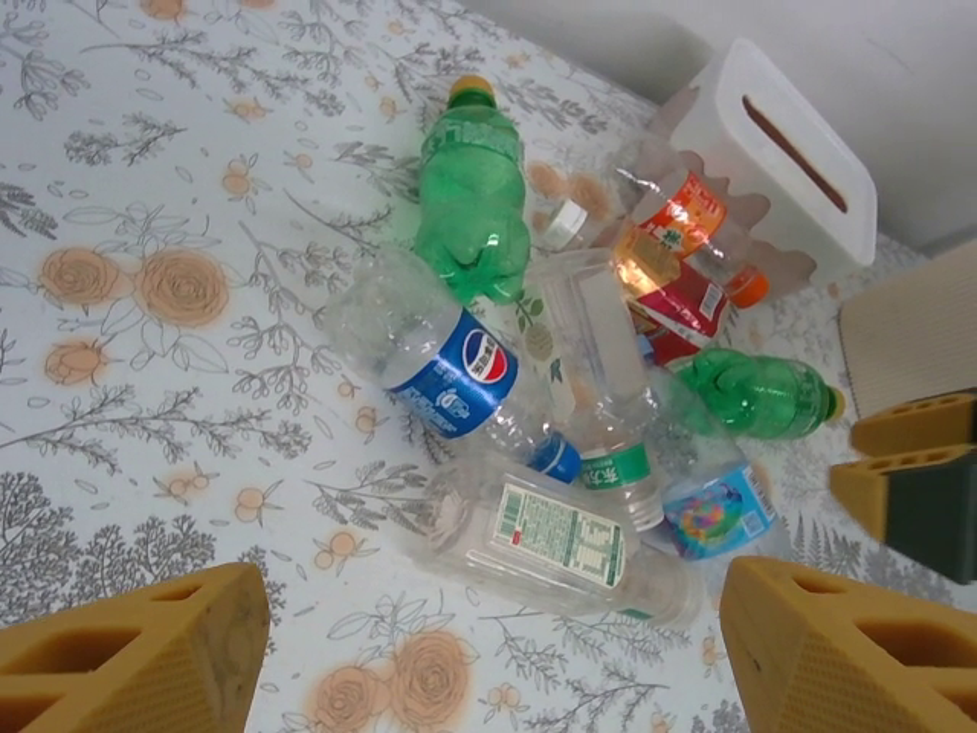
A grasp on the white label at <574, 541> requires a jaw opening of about 0.029 meters.
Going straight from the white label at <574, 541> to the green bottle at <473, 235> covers 0.157 meters.
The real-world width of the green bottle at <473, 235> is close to 0.058 meters.
